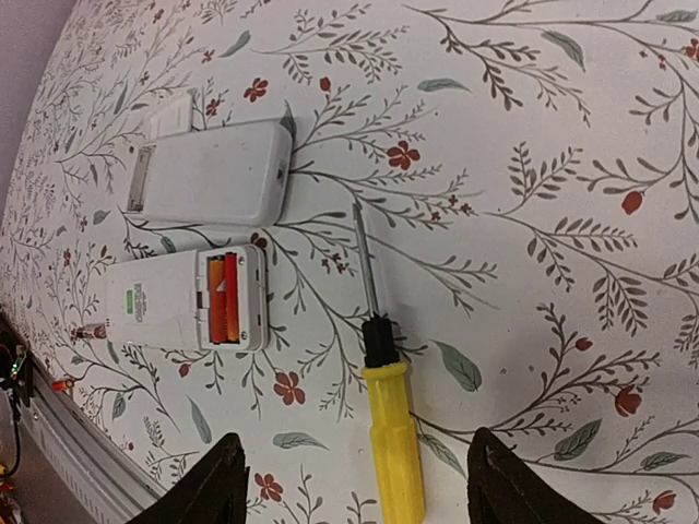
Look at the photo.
[request] Determine the axial distance between the fingertips and the detached white battery cover @ 220,177.
[reply] 120 mm.
[request] Where do I need to move, side to side and up and down, to be pointing at the detached white battery cover @ 220,177?
[reply] Left by 68 mm and up by 49 mm.
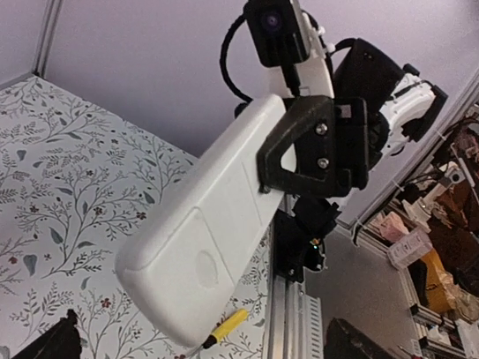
[request] Determine the axial distance between the fingertips and the cropped screwdriver @ 236,318.
[reply] 228 mm.
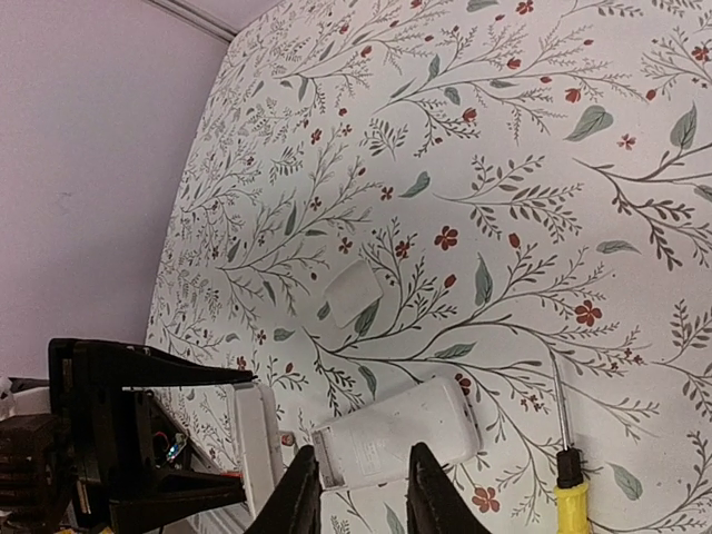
[request] Determine the axial distance between the fingertips and the yellow-handled screwdriver.
[reply] 21 mm.
